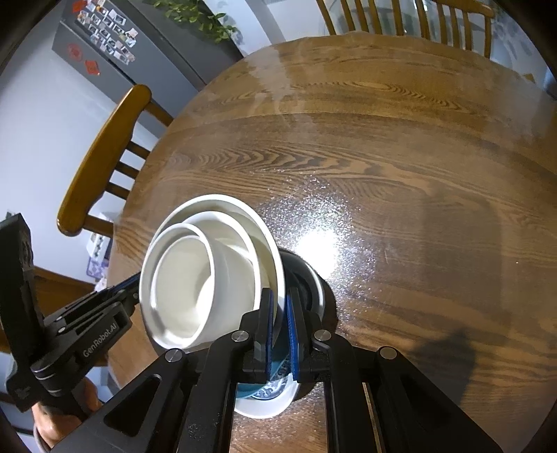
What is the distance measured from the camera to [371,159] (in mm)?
195

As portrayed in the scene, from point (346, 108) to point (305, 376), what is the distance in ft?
0.93

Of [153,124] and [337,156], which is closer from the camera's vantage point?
[337,156]

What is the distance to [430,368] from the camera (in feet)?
0.38

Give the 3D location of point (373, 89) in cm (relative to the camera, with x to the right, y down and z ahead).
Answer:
(13.5, -20.7, 22.3)

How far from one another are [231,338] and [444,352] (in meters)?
0.17

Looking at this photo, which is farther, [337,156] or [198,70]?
[198,70]

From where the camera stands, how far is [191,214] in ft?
0.55

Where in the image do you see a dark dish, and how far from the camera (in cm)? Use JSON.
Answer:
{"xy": [306, 279], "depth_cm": 16.6}

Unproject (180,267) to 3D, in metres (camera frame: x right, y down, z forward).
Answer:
(-0.078, 0.023, 0.162)

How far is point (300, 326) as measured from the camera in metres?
0.09

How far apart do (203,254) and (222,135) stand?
23.2 cm

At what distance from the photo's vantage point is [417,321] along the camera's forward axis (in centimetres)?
13.5

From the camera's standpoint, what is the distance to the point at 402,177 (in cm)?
17.6

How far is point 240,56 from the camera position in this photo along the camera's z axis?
101.7 centimetres

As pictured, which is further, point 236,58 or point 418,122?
point 236,58

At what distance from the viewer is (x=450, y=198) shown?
5.92 inches

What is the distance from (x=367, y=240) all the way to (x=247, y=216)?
10.4 centimetres

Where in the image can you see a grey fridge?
(122, 45)
